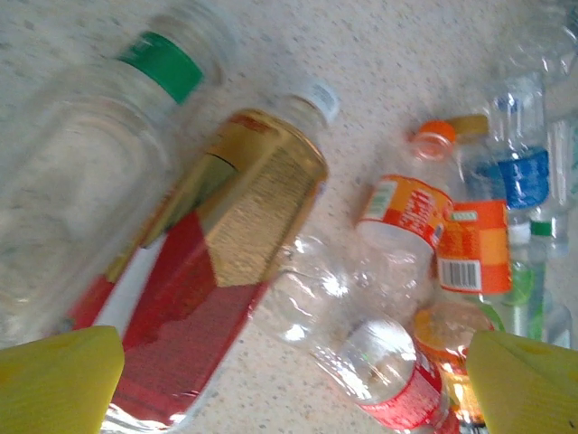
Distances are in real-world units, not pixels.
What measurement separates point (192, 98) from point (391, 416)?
0.751 ft

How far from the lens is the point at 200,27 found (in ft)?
0.513

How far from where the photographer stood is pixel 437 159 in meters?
0.287

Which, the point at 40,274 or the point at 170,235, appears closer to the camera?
the point at 170,235

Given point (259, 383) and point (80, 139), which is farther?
point (259, 383)

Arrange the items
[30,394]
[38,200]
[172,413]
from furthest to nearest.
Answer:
[38,200]
[172,413]
[30,394]

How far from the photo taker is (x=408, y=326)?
0.310 metres

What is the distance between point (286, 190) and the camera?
16.0 centimetres

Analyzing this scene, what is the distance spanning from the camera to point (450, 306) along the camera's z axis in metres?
0.310

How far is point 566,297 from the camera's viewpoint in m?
0.529

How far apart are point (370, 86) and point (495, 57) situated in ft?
0.652

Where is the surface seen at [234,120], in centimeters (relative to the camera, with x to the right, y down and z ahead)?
(-2.6, -4.6, 16.7)

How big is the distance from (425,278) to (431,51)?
0.207m

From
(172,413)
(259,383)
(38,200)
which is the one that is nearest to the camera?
(172,413)

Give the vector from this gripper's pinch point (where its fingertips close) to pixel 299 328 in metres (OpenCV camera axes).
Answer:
(0.005, 0.032, 0.116)

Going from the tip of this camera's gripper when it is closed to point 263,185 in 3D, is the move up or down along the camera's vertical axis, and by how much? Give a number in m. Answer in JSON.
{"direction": "up", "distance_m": 0.048}

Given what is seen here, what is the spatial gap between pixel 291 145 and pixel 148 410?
123mm

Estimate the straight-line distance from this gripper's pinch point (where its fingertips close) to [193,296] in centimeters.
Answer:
5.9

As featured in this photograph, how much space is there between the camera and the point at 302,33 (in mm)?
235

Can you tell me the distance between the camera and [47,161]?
162 millimetres

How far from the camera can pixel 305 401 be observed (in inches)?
10.11

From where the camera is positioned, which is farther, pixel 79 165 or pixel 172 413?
pixel 79 165

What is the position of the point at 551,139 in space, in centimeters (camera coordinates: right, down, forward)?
(26.3, -7.7, 34.8)

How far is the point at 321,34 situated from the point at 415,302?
0.782 ft

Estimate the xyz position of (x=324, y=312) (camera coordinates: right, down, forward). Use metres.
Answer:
(0.022, 0.060, 0.220)

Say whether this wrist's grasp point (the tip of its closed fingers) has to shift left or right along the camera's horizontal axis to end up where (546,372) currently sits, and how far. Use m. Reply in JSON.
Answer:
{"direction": "right", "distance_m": 0.048}

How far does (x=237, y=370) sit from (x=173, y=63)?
0.180m
